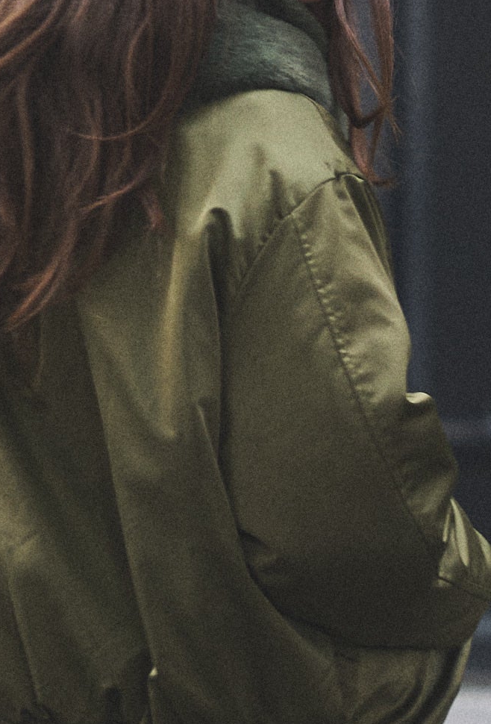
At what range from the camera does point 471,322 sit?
9176 mm

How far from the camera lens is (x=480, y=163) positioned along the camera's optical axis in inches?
359

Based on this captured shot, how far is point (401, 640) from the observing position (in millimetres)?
1915

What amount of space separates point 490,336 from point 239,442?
7.37 m

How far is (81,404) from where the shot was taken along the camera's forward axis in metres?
1.92

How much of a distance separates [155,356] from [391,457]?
0.20 meters

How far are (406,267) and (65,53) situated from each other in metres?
7.39

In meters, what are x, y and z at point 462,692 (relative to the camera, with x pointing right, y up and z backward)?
(0.82, -1.25, -9.29)

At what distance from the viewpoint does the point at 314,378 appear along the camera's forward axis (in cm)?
185

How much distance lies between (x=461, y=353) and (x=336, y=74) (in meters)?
7.08

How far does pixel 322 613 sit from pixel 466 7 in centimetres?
739

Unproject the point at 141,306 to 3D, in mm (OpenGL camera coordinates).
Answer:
(-80, 43, -1884)

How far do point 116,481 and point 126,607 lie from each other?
0.35ft

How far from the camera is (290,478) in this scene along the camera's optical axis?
6.07ft

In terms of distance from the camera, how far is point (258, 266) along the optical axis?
73.1 inches

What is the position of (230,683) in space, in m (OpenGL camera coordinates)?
(-0.01, -0.24, -1.86)

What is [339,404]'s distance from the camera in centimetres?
185

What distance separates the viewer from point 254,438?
186cm
